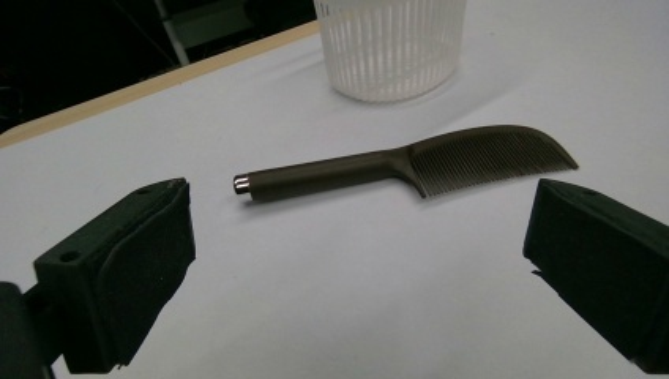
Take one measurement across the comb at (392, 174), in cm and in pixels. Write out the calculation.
Actual size: about 20.7 cm
Endpoints: (254, 201), (558, 142)
Size in the image = sqrt((558 - 254)^2 + (201 - 142)^2) = 310 px
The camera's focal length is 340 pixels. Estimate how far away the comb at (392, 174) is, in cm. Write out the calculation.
Distance from the camera = focal length * actual size / size in the image = 340 * 20.7 / 310 = 22.7 cm
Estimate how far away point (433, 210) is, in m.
0.20
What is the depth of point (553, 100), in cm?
27.0
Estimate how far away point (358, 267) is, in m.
0.18
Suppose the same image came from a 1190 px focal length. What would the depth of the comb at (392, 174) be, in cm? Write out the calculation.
Distance from the camera = focal length * actual size / size in the image = 1190 * 20.7 / 310 = 79.5 cm
